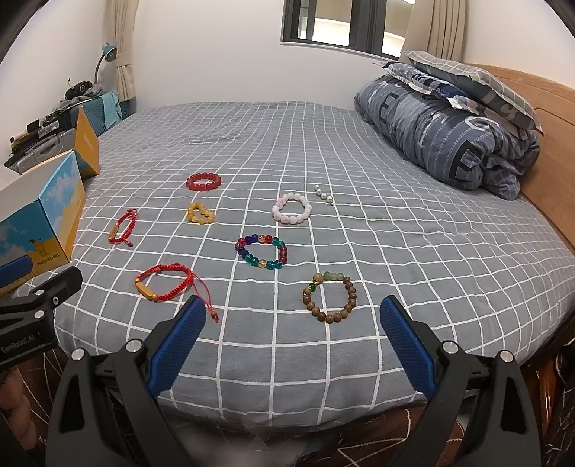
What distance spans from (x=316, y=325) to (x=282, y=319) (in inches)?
1.29

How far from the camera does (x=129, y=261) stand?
0.24 m

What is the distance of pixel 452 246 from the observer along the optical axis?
0.31m

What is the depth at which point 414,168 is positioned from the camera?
667 mm

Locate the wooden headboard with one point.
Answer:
(549, 144)

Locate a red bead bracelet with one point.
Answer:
[204,181]

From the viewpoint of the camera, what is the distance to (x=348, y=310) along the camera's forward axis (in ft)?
0.69

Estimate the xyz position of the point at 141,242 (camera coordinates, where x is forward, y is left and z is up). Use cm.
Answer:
(27.9, 20.8, -1.2)

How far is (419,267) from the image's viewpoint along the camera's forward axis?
0.899 feet

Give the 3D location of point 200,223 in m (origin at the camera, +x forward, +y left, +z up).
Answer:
(0.324, 0.130, 0.015)

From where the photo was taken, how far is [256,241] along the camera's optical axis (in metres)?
0.30

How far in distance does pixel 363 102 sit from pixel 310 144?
56.7cm

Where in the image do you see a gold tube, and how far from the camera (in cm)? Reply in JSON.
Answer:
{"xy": [145, 290], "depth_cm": 20.4}

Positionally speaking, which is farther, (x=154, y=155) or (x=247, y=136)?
(x=247, y=136)

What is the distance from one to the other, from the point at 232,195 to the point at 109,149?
2.520ft

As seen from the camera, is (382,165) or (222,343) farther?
(382,165)

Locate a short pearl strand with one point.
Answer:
(323, 194)

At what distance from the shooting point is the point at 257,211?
35.8cm

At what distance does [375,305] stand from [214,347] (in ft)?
0.54

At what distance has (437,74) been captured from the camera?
562 millimetres

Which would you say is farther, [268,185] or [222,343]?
[268,185]
